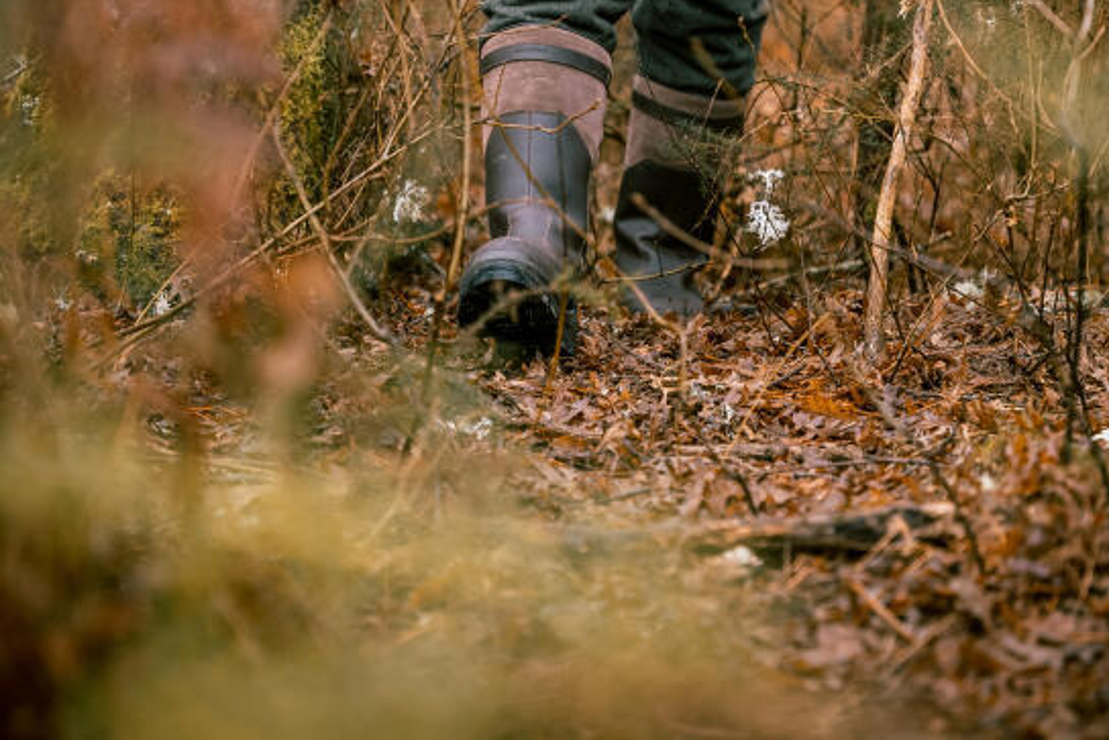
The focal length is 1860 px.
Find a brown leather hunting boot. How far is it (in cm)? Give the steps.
Position in the image: (535, 186)
Endpoints: (518, 345), (551, 27)
Span in the image = √((551 − 518)² + (345 − 27)²) = 320 px
Actual span ≈ 40.0 cm
Depth = focal length × actual span ÷ span in the image = 1860 × 40.0 ÷ 320 = 232.5 cm
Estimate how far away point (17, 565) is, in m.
1.399
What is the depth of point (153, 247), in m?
2.289
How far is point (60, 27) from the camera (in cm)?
161.0
